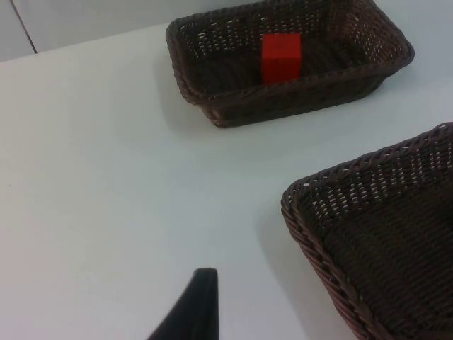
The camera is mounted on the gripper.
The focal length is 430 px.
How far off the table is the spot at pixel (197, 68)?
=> about 1.8 centimeters
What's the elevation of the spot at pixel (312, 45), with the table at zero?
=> about 1.6 centimeters
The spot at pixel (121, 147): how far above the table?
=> about 0.0 centimeters
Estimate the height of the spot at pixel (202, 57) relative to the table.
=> about 2.1 centimeters
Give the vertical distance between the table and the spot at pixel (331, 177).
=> about 6.3 centimeters
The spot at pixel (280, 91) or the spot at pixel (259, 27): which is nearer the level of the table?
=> the spot at pixel (259, 27)
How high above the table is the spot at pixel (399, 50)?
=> about 6.3 centimeters
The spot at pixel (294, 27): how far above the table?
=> about 3.7 centimeters
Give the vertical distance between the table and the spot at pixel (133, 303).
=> about 0.0 centimeters
